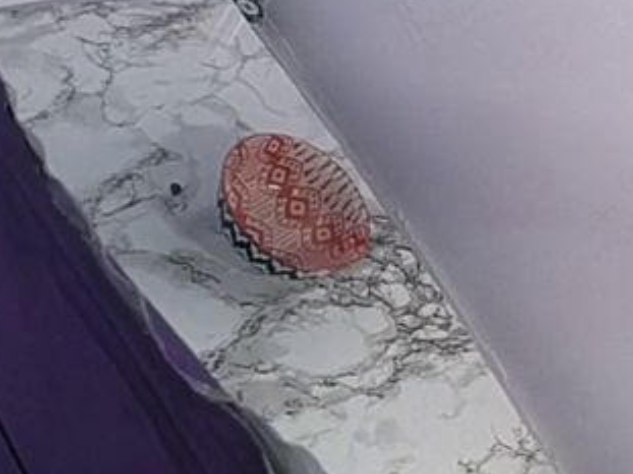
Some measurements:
Q1. Please give distance of the surface at (389, 354) from the surface at (23, 403). No need to be exact. Say it as you would aloud.
A1. forty-three centimetres

Q2. distance from camera to the surface at (23, 403)? No need to be exact. Say it as you would aloud.
A2. twelve centimetres

Q3. How far into the scene is the surface at (389, 354), counting from the camera? No need to be exact. Say it as you would aloud.
A3. fifty-two centimetres

Q4. Taking 20 centimetres as the threshold, is the surface at (393, 413) beyond it from the camera? (yes/no)
A4. yes

Q5. I'm trying to figure out if the surface at (247, 314) or the surface at (64, 259) is closer to the camera. Which?
A5. the surface at (64, 259)

Q6. Please identify which of the surface at (37, 371) and the surface at (251, 300) is nearest the camera.
A6. the surface at (37, 371)

